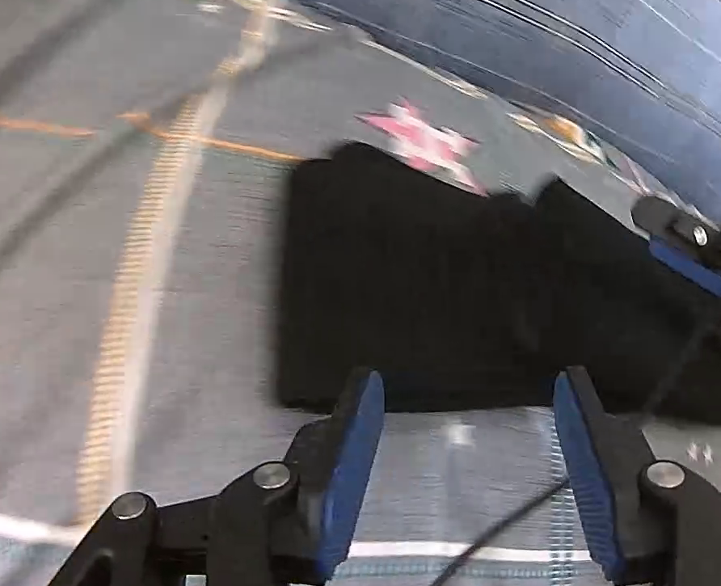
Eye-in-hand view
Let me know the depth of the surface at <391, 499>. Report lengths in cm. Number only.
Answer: 21.0
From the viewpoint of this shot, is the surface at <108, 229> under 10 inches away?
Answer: yes
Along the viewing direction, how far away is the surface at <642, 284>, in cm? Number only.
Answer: 29.8
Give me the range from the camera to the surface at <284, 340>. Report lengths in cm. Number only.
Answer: 19.4
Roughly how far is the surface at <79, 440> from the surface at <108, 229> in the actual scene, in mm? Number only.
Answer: 96
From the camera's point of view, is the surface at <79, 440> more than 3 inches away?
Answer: yes
